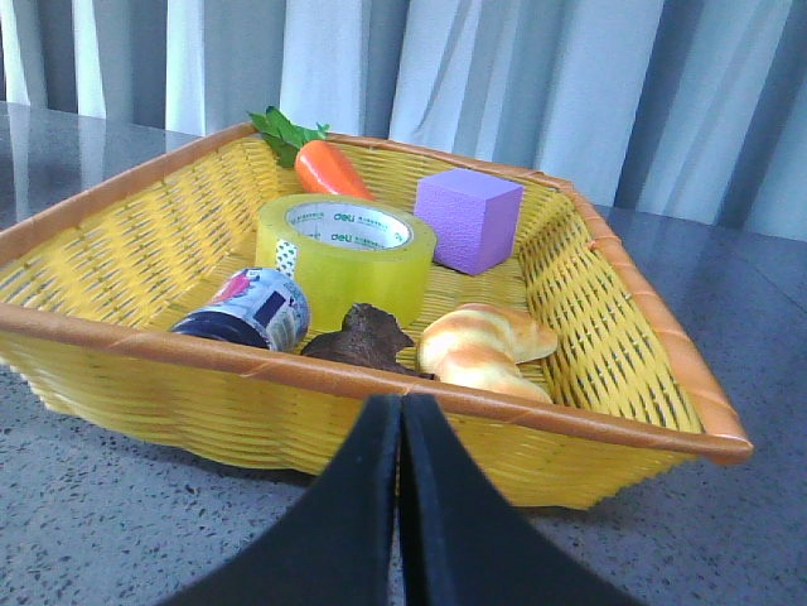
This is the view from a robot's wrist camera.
If someone meant to list the cube at pixel (469, 207) and the carrot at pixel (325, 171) from left to right but mistakenly went right to left, which would they name first, the cube at pixel (469, 207) or the carrot?
the cube
If the photo is flipped horizontally, on which side of the cube at pixel (469, 207) would the carrot appear: left or right?
right
Where would the yellow basket at pixel (98, 272) land, top or bottom, once the image is given a quarter-turn counterclockwise?
bottom
